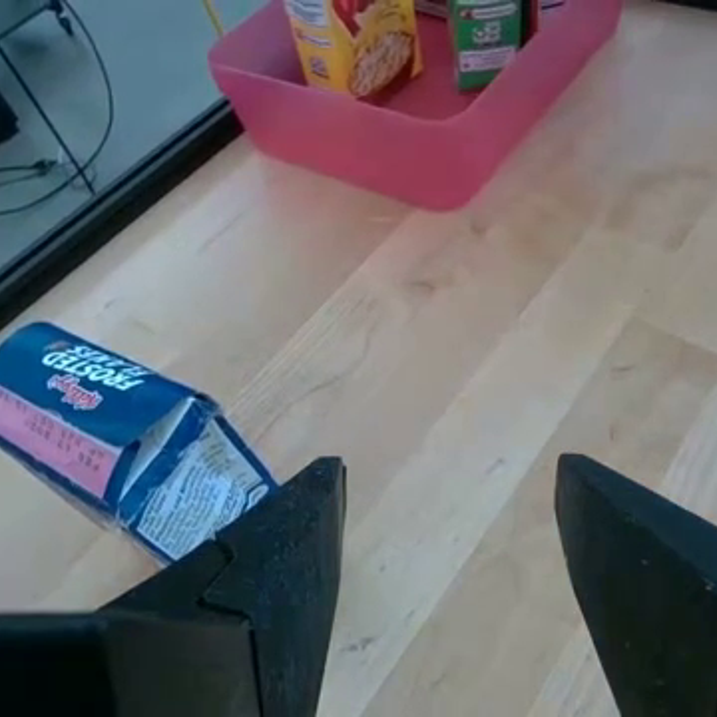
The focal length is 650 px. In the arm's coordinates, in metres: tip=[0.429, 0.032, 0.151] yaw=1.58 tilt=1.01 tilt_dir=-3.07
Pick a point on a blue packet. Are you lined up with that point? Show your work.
Blue packet: at (114, 431)
Going straight down, the gripper lands at: (460, 678)
Offset right in the image ≈ -0.087 m
Offset up in the image ≈ 0.038 m
Image right, in the arm's axes = (cos(yaw), sin(yaw)) = (cos(1.58), sin(1.58)) = (-0.009, 1.000)
Image up, in the arm's axes = (-sin(yaw), cos(yaw)) = (-1.000, -0.009)
Move = offset right × image right + offset up × image up = -0.087 × (-0.009, 1.000) + 0.038 × (-1.000, -0.009) = (-0.037, -0.087) m
Goal = tip + move = (0.429, 0.032) + (-0.037, -0.087) = (0.392, -0.055) m
Distance to move = √((-0.037)² + (-0.087)²) = 0.095 m
Lined up (within 0.02 m)? 0.095 ≥ 0.02, so no
